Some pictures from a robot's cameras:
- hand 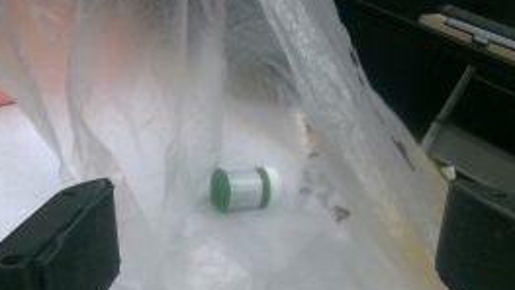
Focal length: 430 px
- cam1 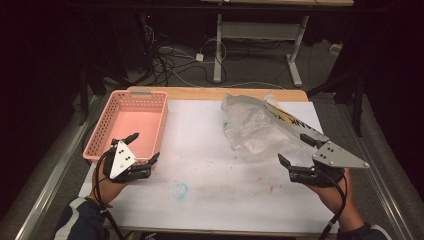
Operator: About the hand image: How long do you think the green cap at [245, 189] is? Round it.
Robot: 6 cm
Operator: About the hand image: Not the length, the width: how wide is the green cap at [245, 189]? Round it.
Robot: 3 cm
